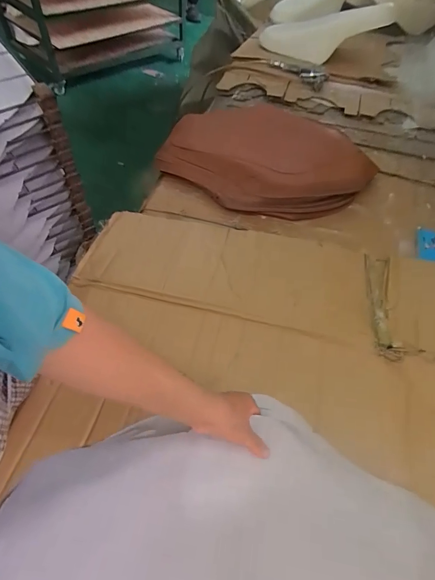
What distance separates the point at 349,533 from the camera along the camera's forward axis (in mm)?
428

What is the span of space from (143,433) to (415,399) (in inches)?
16.07

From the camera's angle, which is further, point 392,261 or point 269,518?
point 392,261

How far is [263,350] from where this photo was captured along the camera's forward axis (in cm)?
59.3

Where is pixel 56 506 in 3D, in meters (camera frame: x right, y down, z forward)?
(-0.214, 0.287, 0.452)

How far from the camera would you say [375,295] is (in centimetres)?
69.1

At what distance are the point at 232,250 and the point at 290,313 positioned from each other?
19.1cm

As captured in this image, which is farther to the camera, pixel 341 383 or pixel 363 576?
pixel 341 383

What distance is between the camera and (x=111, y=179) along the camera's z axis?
6.240 ft

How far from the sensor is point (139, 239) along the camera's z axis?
73.3 centimetres

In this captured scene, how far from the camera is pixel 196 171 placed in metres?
0.869

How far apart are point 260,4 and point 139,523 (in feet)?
7.944

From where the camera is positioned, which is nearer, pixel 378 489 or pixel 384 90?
pixel 378 489

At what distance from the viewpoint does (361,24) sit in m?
1.283

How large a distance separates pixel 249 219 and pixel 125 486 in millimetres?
607

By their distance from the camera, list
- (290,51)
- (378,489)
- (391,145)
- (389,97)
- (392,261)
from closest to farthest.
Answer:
(378,489)
(392,261)
(391,145)
(389,97)
(290,51)

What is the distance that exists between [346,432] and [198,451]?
22.6cm

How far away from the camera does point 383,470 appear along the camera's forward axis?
48.4cm

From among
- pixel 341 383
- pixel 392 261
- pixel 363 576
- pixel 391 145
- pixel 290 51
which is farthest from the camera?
pixel 290 51

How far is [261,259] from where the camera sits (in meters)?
0.696

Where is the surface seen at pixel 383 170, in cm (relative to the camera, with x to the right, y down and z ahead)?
(47.4, -34.0, 96.9)

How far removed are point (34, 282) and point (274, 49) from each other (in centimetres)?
143.5

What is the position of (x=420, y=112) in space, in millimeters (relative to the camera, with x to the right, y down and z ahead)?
(652, -570, 1094)
